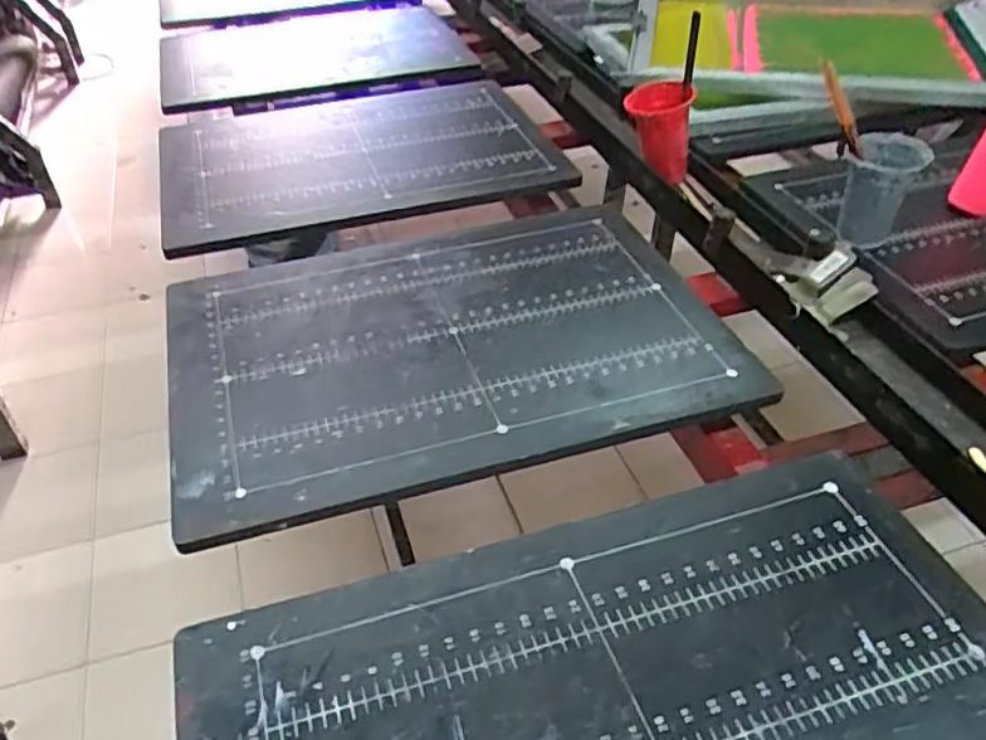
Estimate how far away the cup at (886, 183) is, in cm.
89.7
